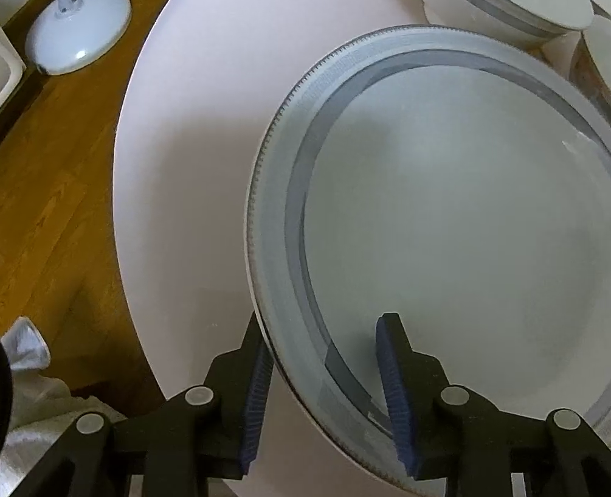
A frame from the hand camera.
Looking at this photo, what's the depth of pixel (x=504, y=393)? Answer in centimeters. approx. 15.3 centimeters
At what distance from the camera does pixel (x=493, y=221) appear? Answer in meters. approx. 0.177 meters
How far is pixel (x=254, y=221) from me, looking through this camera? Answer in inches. approx. 5.0 inches
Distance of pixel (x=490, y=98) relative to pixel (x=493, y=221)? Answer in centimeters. approx. 6.5 centimeters
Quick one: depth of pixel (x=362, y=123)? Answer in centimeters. approx. 15.5 centimeters
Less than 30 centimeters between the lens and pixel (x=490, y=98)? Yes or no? yes
